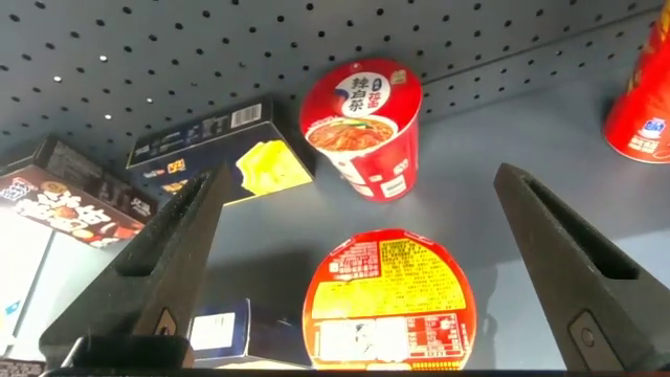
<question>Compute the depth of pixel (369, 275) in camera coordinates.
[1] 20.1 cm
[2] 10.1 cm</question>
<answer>1</answer>
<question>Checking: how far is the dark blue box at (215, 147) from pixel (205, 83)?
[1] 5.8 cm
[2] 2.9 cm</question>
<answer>1</answer>
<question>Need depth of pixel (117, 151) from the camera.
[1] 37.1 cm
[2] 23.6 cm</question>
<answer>1</answer>
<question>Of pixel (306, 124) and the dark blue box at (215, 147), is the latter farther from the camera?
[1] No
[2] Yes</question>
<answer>2</answer>
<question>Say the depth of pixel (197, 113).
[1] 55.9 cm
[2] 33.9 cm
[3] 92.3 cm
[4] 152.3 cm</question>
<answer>2</answer>
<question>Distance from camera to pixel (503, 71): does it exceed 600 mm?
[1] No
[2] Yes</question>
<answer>1</answer>
